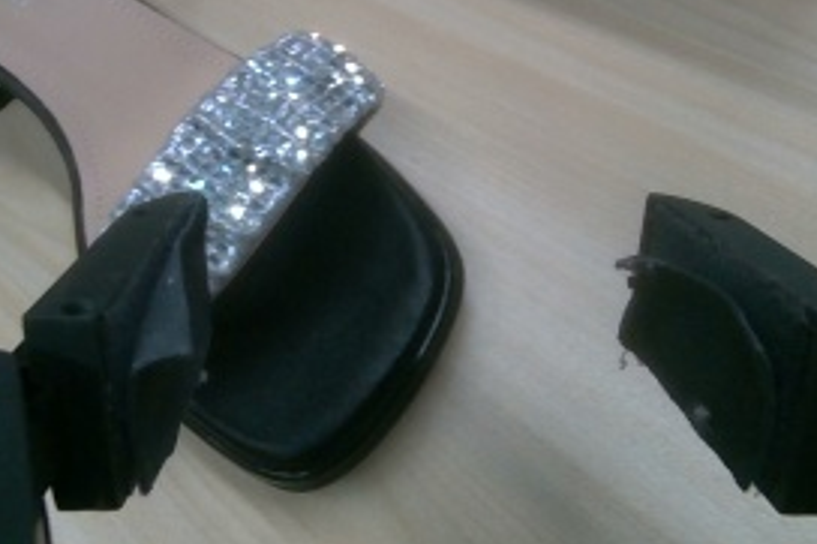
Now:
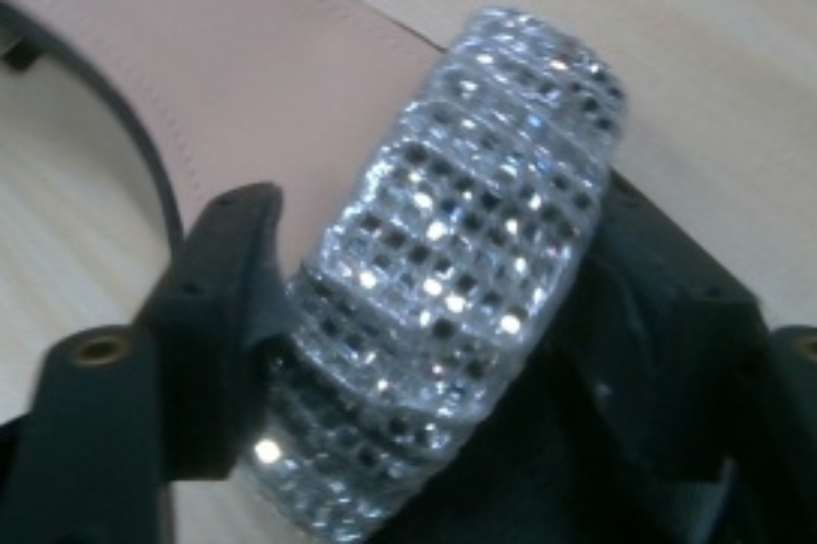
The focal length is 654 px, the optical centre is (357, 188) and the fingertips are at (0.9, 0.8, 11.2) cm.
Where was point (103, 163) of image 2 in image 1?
[49, 180]
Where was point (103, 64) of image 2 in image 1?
[40, 91]
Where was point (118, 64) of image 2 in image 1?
[51, 91]
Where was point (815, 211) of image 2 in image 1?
[539, 144]
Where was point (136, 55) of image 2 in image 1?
[63, 84]
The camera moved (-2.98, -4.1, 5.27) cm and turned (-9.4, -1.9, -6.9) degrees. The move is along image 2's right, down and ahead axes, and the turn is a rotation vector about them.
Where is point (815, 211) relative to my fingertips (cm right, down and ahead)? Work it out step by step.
Same point in image 1: (539, 144)
Lens distortion: small
With the camera's turn undone = (539, 144) rotated by (9.4, 1.9, 6.9) degrees = (578, 58)
Shift in x = 578 - 815 = -237 px
Pixels from centre = 578 - 357 = 221 px
Depth = (focal length * move right - pixels from centre * move ahead) / shift = (654 * (-2.98) - 221 * 5.27) / (-237) = (-1948.92 - 1164.67) / (-237) = -3113.59 / (-237) = 13.1 cm
Right of the camera = (x - centre x) * depth / focal length = (815 - 357) * 13.1 / 654 = 9.2 cm
Down from the camera = (y - centre y) * depth / focal length = (211 - 188) * 13.1 / 654 = 0.5 cm
From the fingertips = (right, down, depth) - fingertips = (9.2, 0.5, 13.1) - (0.9, 0.8, 11.2) = (8.3, -0.3, 1.9) cm
Is that point where the fingertips would close? no
